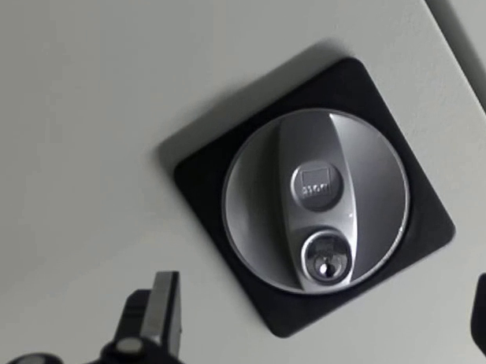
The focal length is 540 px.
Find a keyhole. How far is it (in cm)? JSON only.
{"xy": [327, 266], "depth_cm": 21.0}
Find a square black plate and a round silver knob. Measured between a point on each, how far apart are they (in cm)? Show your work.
Square black plate: at (203, 177), depth ≈ 21.6 cm
Round silver knob: at (316, 202), depth ≈ 20.6 cm
Difference in the image plane ≈ 4.5 cm
Depth difference = 21.6 - 20.6 = 1.0 cm
Straight-line distance = √(difference in the image plane² + depth difference²) = √(4.5² + 1.0²) = 4.6 cm
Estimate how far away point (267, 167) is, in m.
0.213
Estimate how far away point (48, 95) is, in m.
0.212
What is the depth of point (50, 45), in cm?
20.9
